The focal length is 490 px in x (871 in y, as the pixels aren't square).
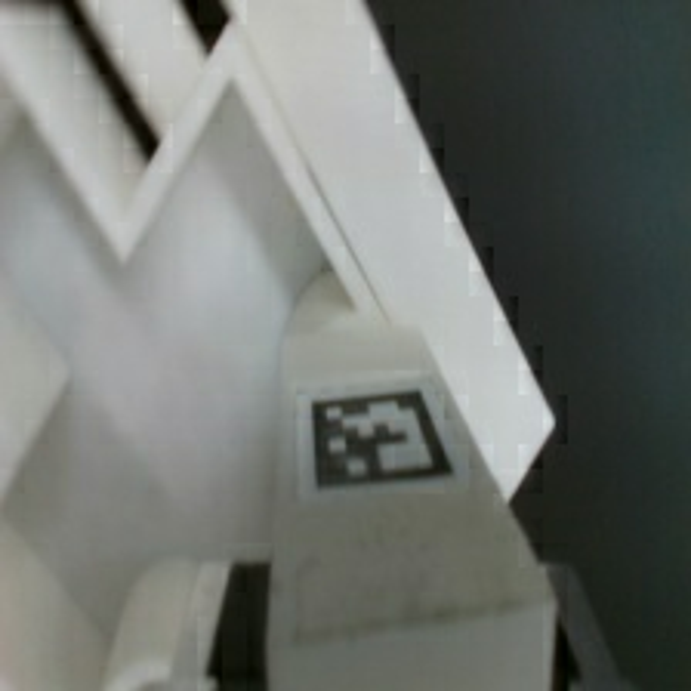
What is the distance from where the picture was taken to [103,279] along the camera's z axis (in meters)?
0.128

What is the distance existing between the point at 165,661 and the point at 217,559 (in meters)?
0.026

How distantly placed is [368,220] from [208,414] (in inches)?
2.38

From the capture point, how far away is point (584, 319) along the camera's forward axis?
0.152m

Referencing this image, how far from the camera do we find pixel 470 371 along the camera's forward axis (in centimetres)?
11.8

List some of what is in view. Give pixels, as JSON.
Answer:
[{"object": "white chair block", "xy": [371, 525]}]

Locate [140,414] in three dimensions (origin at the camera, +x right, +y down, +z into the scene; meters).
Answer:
(-0.058, 0.012, 0.136)

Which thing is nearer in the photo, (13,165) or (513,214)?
(13,165)

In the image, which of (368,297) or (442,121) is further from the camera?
(442,121)

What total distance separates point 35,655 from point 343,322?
3.75 inches

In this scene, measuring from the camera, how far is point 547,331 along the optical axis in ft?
0.494

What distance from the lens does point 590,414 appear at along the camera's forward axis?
158 mm

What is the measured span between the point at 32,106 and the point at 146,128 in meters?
0.031

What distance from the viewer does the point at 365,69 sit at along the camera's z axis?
0.102 m

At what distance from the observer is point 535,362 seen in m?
0.152

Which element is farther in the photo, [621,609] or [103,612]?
[621,609]

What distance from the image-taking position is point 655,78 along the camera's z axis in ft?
0.464

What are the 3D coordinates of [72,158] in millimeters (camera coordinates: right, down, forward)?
(-56, -21, 99)
